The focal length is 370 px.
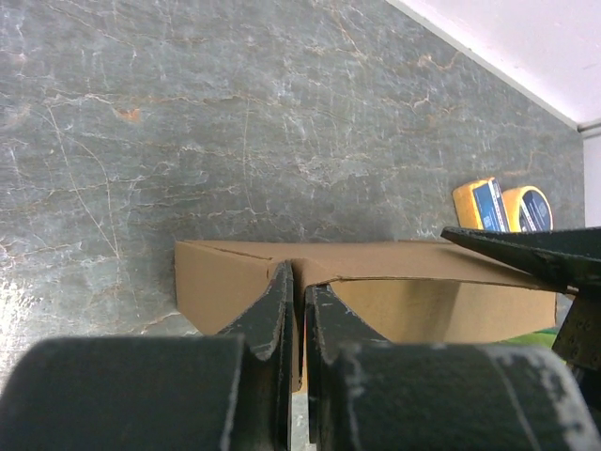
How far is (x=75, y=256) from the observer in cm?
28.2

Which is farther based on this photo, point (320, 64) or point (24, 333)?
point (320, 64)

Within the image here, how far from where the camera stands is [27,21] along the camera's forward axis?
27.9cm

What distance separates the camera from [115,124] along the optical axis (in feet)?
1.000

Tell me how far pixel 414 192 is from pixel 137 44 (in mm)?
353

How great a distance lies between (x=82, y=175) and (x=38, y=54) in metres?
0.096

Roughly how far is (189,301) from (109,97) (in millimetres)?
182

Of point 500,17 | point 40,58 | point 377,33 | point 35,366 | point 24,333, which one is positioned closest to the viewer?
point 35,366

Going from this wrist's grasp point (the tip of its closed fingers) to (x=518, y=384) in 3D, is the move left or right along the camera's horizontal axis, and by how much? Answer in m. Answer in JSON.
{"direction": "right", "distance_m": 0.021}

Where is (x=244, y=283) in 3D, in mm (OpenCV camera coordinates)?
(-32, 29, 190)

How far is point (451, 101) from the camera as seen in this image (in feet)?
1.788

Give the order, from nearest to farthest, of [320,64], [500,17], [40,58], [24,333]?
1. [24,333]
2. [40,58]
3. [320,64]
4. [500,17]

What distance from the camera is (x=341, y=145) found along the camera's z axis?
0.428m

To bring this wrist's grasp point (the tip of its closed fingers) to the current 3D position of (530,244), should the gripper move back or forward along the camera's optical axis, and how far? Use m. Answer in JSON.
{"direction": "forward", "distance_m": 0.027}

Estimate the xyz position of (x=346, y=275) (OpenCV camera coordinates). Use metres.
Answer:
(0.015, 0.019, 0.143)

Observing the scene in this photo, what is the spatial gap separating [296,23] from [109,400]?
0.450 meters

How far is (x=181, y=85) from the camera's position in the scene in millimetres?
337

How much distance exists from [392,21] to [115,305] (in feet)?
1.570

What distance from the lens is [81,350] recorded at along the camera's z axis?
0.034 meters

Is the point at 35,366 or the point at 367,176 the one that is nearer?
the point at 35,366

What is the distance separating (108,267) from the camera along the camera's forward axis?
293 mm

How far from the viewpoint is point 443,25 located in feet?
1.807

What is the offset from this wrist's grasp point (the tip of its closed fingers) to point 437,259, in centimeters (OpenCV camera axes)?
(7.6, -0.1, 5.7)

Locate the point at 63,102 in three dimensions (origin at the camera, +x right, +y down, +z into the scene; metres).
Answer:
(-0.191, -0.097, 0.286)

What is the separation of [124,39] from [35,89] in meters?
0.084

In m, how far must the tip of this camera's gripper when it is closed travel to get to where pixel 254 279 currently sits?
0.038
